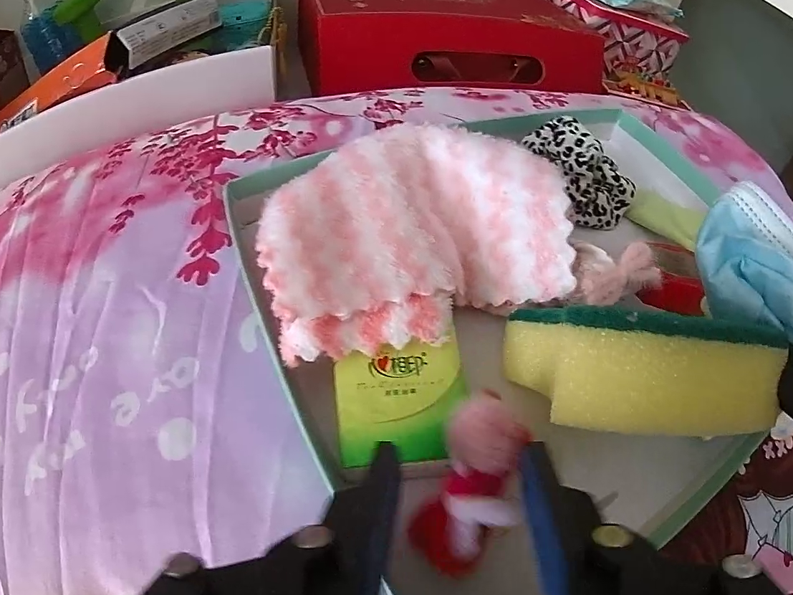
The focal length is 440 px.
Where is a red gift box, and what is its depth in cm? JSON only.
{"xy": [450, 36], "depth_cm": 35.4}
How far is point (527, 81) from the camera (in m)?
0.414
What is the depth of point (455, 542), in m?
0.134
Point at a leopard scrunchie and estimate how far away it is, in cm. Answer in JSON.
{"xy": [580, 170], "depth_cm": 22.1}
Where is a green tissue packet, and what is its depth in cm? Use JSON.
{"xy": [398, 403], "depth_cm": 14.6}
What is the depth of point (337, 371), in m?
0.151
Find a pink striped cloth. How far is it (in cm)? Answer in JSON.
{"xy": [400, 221], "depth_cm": 16.3}
